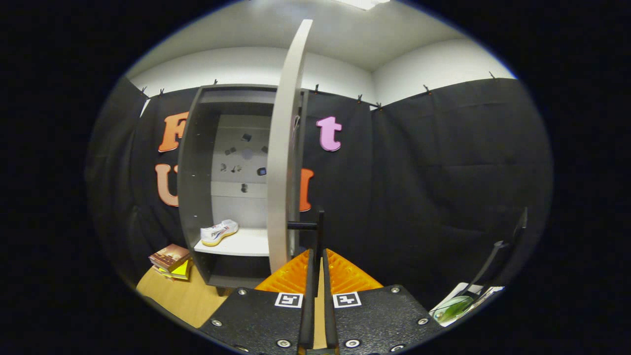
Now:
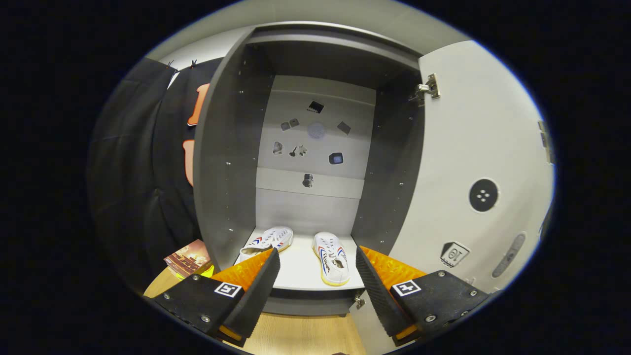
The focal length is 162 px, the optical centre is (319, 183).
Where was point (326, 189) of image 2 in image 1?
[256, 193]
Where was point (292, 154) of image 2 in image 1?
[232, 171]
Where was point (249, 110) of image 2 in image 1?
[204, 144]
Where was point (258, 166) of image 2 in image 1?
[212, 181]
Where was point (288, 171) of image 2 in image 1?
[231, 182]
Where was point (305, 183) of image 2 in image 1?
[243, 190]
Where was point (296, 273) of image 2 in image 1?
[236, 246]
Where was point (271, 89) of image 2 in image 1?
[218, 126]
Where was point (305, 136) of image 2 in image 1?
[240, 158]
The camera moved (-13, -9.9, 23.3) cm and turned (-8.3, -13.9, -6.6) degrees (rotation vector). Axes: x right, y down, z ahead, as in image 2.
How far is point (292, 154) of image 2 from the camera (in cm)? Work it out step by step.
Same point in image 1: (232, 171)
Lens distortion: too large to triangulate
Depth ≈ 49.0 cm
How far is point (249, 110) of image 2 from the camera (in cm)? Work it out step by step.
Same point in image 1: (204, 144)
Lens distortion: too large to triangulate
Depth ≈ 32.1 cm
